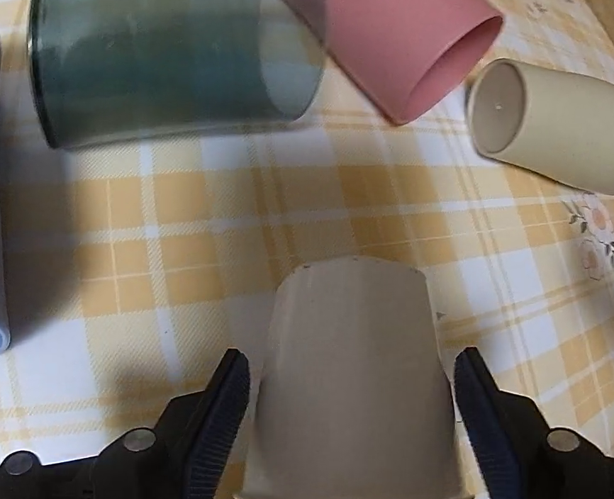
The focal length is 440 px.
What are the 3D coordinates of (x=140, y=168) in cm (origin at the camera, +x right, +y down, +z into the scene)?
(-6.1, -2.9, 14.9)

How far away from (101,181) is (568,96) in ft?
0.691

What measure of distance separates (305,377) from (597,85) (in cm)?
21.7

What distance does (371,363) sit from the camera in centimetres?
9.4

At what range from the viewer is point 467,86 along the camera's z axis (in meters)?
0.234

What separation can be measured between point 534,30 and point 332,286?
0.346 m

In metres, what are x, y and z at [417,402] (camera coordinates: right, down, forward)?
(0.024, 0.034, 0.091)

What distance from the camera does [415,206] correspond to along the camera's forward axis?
188mm

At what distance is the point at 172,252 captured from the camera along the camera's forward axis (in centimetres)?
14.4

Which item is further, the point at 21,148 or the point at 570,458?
the point at 21,148

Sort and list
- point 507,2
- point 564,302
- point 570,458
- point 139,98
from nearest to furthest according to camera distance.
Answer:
1. point 570,458
2. point 139,98
3. point 564,302
4. point 507,2

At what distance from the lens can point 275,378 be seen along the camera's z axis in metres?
0.100

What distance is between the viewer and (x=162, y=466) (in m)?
0.070

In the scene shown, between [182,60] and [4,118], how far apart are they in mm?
84

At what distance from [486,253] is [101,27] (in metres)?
0.183

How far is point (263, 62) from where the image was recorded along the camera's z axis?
123mm

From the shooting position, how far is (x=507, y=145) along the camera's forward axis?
0.189 meters

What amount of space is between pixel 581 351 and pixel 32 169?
10.72 inches

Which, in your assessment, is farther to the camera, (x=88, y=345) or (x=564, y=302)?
(x=564, y=302)

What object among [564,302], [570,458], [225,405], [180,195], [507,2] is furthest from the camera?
[507,2]

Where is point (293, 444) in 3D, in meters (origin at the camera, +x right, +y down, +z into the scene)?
(-0.004, 0.041, 0.086)

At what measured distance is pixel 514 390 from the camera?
0.176 metres

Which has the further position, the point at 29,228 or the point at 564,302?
the point at 564,302
